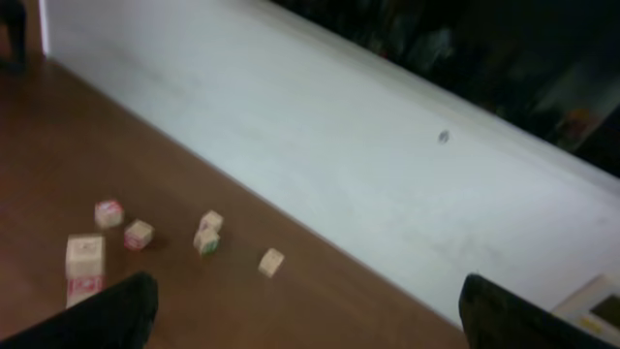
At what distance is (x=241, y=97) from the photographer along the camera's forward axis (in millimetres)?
691

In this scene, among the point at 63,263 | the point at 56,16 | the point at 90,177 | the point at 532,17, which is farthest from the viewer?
the point at 56,16

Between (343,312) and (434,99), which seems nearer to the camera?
(434,99)

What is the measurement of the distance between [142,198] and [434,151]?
56.1 centimetres

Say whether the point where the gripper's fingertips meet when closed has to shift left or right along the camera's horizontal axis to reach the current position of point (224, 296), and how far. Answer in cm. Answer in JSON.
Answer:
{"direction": "left", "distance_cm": 13.6}

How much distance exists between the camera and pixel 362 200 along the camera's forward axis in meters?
0.658

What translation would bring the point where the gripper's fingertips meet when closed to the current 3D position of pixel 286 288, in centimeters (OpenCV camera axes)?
(-3.8, 17.5, 48.0)

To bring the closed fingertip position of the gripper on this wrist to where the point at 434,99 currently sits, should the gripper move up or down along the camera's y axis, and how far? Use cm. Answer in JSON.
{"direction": "up", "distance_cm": 16.3}

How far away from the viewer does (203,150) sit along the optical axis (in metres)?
0.789

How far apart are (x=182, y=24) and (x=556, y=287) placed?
91.4 cm

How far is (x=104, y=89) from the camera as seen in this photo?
2.820 ft

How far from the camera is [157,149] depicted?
75.4 cm

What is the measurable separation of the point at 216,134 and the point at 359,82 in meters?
0.369

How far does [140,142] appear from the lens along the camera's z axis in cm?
75.0

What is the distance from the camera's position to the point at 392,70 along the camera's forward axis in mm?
571

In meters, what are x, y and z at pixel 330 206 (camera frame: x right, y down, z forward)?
(0.052, 0.072, 0.695)

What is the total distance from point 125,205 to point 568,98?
0.798 metres

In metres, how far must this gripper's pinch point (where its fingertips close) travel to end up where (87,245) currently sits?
0.336

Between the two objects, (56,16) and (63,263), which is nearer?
(63,263)

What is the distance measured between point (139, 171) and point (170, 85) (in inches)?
8.99

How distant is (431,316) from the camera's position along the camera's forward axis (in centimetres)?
66.2

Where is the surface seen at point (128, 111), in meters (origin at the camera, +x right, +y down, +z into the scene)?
(-0.477, -0.164, 0.833)

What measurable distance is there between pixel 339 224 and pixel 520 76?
0.440 meters

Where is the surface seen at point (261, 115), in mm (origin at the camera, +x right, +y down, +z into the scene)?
(-101, -126, 686)

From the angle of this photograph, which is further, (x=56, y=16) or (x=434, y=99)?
(x=56, y=16)

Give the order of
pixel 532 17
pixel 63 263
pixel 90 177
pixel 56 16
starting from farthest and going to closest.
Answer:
pixel 56 16 → pixel 90 177 → pixel 532 17 → pixel 63 263

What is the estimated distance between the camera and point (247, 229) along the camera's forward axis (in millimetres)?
657
